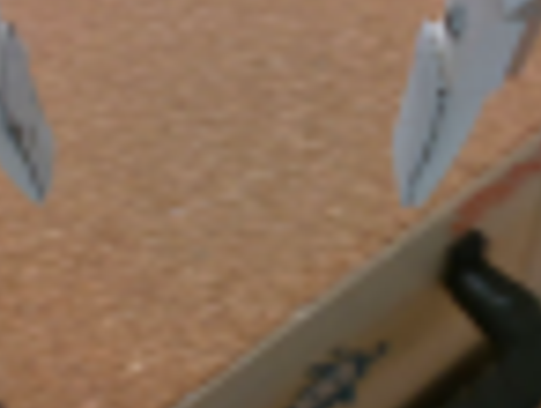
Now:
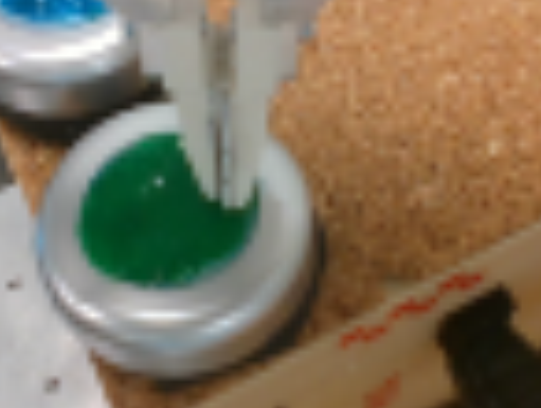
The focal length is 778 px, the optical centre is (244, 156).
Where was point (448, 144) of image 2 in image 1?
[100, 368]
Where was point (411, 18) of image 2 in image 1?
[82, 277]
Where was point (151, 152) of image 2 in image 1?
out of view
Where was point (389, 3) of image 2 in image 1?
[68, 267]
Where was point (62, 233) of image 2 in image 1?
out of view
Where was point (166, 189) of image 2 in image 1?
out of view
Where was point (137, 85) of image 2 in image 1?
out of view
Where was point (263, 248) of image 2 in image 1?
out of view
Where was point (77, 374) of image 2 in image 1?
out of view
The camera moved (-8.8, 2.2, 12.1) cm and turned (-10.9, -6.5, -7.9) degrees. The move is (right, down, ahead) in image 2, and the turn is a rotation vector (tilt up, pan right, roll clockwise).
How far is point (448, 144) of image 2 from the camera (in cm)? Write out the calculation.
In image 1: (100, 368)
Lens distortion: small
Without the rotation = (100, 368) rotated by (10.9, 6.5, 7.9) degrees = (176, 199)
Parallax in x = 176 − 448 = -272 px
Pixels from centre = 176 − 244 = -68 px
Depth = (focal length × move right − pixels from centre × move ahead) ÷ parallax = (778 × (-8.8) − (-68) × 12.1) ÷ (-272) = (-6846.4 − (-822.8)) ÷ (-272) = -6023.6 ÷ (-272) = 22.1 cm
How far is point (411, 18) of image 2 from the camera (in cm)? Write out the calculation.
In image 1: (82, 277)
Lens distortion: small
Without the rotation = (82, 277) rotated by (10.9, 6.5, 7.9) degrees = (169, 111)
Parallax in x = 169 − 411 = -242 px
Pixels from centre = 169 − 244 = -75 px
Depth = (focal length × move right − pixels from centre × move ahead) ÷ parallax = (778 × (-8.8) − (-75) × 12.1) ÷ (-242) = (-6846.4 − (-907.5)) ÷ (-242) = -5938.9 ÷ (-242) = 24.5 cm
